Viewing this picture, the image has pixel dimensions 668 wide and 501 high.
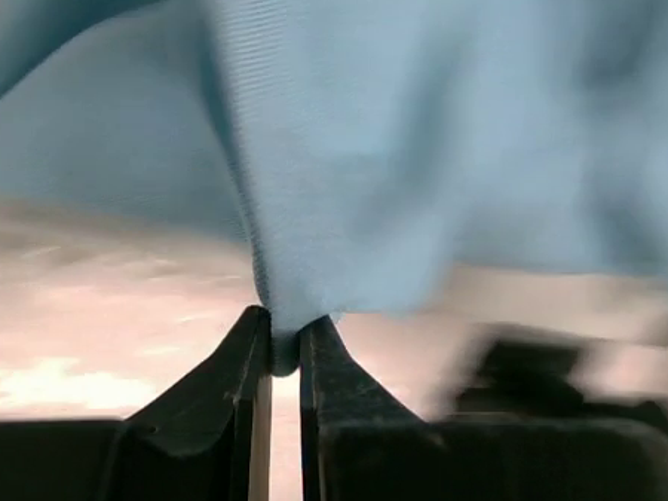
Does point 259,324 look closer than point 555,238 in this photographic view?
Yes

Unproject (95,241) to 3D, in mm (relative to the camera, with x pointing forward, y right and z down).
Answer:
(270, -112, -4)

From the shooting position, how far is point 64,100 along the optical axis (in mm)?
237

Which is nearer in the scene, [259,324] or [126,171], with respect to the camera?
[259,324]

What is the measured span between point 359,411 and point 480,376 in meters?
0.458

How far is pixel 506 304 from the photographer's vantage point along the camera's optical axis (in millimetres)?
481

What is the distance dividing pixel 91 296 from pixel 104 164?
68 mm

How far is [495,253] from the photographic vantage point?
17.14 inches

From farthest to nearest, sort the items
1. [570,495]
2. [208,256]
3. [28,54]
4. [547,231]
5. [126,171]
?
1. [547,231]
2. [208,256]
3. [126,171]
4. [28,54]
5. [570,495]

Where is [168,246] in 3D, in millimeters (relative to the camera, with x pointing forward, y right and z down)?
(291, -84, -2)

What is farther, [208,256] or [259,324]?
[208,256]

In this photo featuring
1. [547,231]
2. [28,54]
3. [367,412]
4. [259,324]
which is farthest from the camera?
[547,231]

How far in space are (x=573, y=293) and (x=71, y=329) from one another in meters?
0.429

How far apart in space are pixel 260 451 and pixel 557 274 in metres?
0.449

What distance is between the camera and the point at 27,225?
9.83 inches

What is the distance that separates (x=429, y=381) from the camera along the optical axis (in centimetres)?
47.2

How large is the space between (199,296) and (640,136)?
13.03 inches

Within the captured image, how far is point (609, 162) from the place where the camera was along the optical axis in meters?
0.430

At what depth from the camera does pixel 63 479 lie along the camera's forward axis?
0.031 m

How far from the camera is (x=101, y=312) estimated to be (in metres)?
0.289

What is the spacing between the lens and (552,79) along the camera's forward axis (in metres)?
0.380

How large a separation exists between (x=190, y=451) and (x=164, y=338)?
28.6cm

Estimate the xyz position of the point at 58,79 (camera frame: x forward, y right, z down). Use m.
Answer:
(0.233, -0.113, -0.070)
